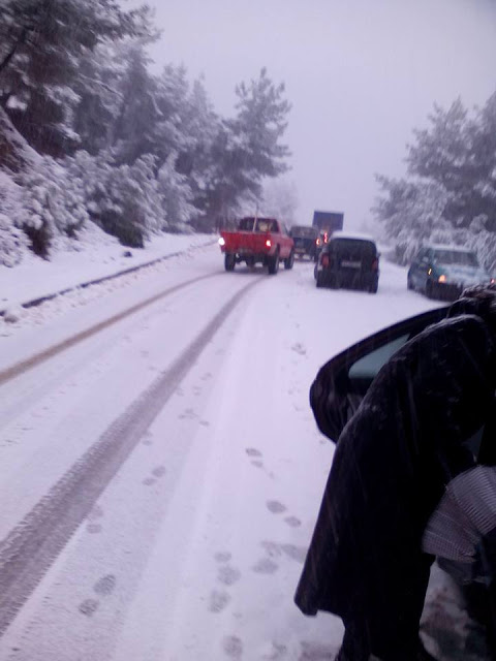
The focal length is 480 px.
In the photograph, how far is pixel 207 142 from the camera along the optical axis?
39.2 m

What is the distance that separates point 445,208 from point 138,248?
2138 centimetres

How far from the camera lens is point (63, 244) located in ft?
51.2

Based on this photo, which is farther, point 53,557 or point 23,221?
point 23,221

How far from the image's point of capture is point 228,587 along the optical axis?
102 inches

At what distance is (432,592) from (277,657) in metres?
0.85

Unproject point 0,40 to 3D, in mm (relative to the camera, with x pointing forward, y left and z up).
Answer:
(12633, 6576, 7702)

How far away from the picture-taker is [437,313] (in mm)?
2641

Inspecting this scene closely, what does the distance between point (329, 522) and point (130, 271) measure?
13080 mm

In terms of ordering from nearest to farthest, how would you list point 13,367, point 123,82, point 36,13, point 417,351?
point 417,351, point 13,367, point 36,13, point 123,82

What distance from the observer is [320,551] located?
6.14 feet

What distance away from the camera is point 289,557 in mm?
2848

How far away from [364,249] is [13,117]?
13.2 metres

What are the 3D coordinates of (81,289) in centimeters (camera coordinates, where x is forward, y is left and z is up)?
(1048, 368, 90)

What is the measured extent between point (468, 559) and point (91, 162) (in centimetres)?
2079

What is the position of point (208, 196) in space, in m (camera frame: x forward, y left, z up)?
(41.22, 3.45, 11.60)

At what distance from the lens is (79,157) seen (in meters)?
19.4

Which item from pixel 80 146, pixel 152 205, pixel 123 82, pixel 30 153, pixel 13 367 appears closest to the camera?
pixel 13 367

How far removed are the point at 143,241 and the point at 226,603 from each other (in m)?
19.5

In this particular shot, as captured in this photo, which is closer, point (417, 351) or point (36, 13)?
point (417, 351)

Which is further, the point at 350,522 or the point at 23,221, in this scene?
the point at 23,221

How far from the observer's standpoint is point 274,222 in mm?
18516

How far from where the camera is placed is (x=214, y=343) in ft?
24.4
